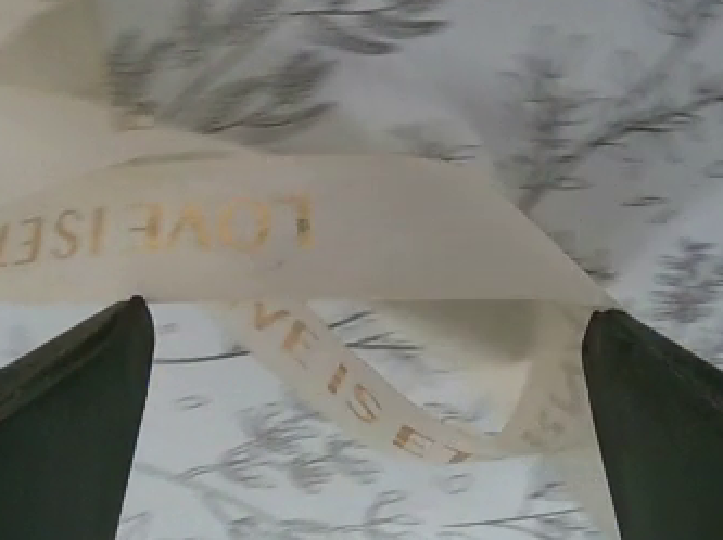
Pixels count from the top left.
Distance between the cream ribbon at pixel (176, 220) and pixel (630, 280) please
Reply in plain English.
Best guess: 85 mm.

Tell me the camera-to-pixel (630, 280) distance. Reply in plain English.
About 156 mm from the camera.

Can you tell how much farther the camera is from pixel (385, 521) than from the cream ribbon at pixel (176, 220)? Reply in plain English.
39 mm farther.

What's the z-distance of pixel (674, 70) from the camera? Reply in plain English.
136 mm from the camera.

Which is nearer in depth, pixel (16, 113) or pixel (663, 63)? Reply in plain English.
Should be pixel (663, 63).

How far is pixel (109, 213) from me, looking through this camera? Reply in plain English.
About 163 mm from the camera.

